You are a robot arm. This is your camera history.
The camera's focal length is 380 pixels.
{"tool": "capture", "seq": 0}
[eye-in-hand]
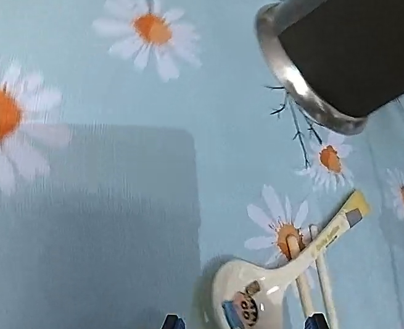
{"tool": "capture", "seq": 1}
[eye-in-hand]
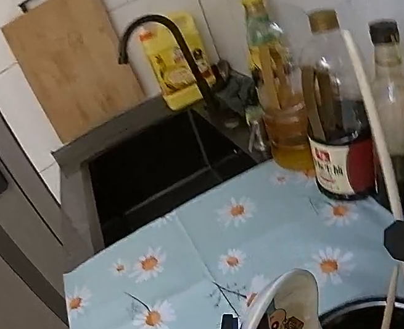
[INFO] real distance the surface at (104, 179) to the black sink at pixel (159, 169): 15.2cm
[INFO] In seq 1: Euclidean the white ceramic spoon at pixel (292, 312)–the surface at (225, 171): 90.7cm
